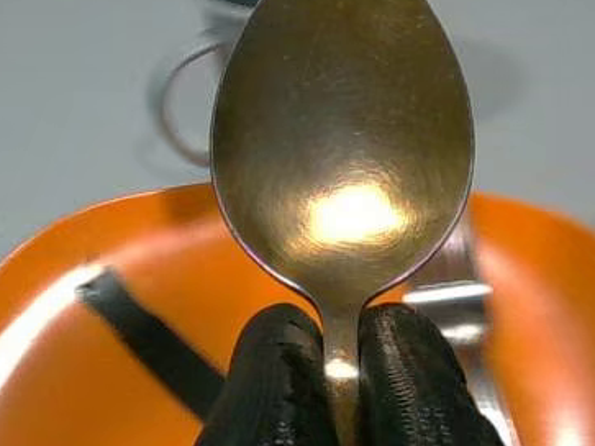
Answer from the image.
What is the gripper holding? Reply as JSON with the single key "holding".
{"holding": "spoon"}
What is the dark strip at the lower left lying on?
A shiny orange surface
What's the distance to the gold spoon located at <343, 141> from the camera position? Measure in inches.
From where the picture was taken, the gold spoon located at <343, 141> is about 4.6 in away.
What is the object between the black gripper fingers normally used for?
Eating or stirring food
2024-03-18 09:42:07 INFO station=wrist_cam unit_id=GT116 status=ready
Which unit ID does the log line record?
The log line records the unit ID GT116.
